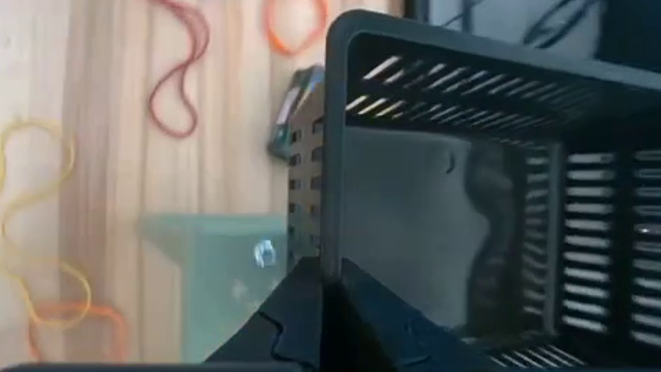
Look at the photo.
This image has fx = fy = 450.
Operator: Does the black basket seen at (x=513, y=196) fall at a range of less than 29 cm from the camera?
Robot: Yes
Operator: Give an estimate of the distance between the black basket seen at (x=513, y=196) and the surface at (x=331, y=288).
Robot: About 0.136 m
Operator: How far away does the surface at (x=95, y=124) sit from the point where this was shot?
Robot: About 0.276 m
